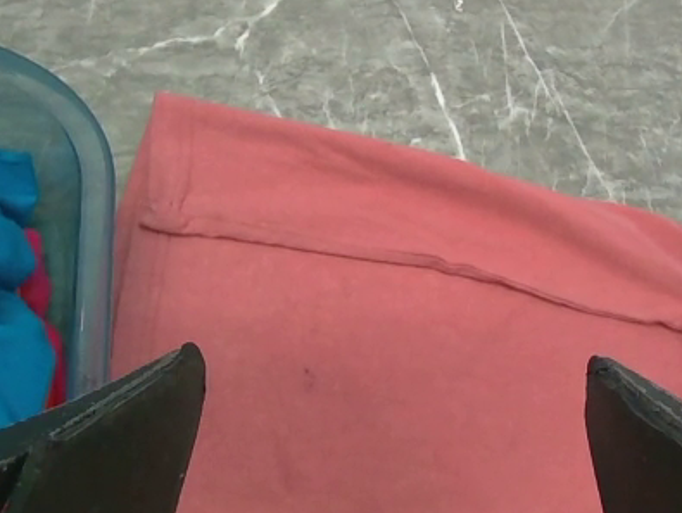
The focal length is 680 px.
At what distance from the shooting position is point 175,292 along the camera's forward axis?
0.38 m

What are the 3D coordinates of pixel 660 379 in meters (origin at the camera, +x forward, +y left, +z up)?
(0.427, -0.213, -0.082)

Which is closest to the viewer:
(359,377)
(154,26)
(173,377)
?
(173,377)

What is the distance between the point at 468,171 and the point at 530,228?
0.192ft

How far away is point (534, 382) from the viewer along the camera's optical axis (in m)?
0.40

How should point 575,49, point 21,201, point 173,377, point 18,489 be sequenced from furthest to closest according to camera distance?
point 575,49 > point 21,201 > point 173,377 > point 18,489

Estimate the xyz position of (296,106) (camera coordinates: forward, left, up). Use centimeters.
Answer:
(46.5, 2.9, 10.0)

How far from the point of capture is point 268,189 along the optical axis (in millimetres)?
420

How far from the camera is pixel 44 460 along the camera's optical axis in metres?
0.09

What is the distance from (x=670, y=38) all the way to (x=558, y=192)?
26.6 centimetres

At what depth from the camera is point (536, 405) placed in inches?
15.59

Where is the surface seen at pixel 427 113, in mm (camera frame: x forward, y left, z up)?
(492, -63, 104)

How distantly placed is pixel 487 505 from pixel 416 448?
1.97 inches

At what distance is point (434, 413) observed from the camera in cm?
37.9

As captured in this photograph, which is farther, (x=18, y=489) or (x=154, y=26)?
(x=154, y=26)

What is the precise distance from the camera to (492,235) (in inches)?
17.50

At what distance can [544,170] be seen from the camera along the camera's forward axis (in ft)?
1.62

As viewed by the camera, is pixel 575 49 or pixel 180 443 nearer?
pixel 180 443

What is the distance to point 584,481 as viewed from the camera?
37.9 centimetres

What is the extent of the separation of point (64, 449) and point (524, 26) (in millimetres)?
553

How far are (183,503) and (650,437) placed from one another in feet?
0.91

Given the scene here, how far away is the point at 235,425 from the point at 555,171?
11.73 inches

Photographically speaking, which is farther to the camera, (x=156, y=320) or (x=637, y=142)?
(x=637, y=142)
